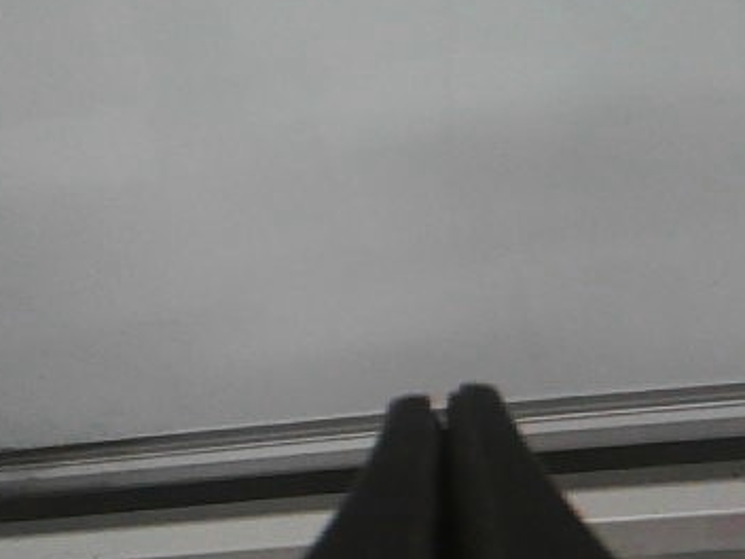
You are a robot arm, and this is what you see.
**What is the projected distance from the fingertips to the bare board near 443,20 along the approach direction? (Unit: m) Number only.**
0.135

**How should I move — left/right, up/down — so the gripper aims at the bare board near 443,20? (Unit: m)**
left by 0.000 / up by 0.024

